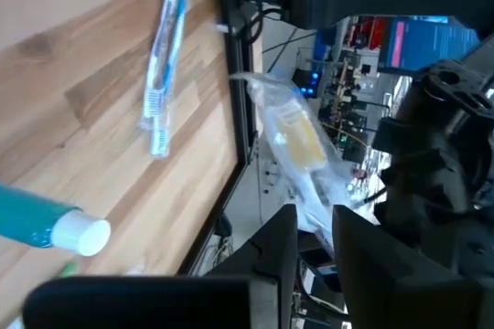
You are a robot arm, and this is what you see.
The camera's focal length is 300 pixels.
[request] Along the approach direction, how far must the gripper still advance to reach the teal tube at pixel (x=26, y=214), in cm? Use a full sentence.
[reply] The gripper's remaining advance to be level with the teal tube at pixel (x=26, y=214) is 5.5cm.
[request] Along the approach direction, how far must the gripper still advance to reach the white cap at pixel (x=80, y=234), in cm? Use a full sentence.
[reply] The gripper's remaining advance to be level with the white cap at pixel (x=80, y=234) is 4.6cm.
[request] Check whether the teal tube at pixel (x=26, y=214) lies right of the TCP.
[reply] no
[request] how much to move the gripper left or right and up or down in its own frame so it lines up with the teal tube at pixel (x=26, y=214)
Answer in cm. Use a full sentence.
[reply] The in-plane displacement from the gripper axis to the teal tube at pixel (x=26, y=214) amounts to 16.2cm left and 3.2cm down.
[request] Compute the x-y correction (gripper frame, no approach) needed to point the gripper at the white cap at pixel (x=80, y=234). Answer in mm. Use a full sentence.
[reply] The in-plane displacement from the gripper axis to the white cap at pixel (x=80, y=234) amounts to 127mm left and 39mm down.
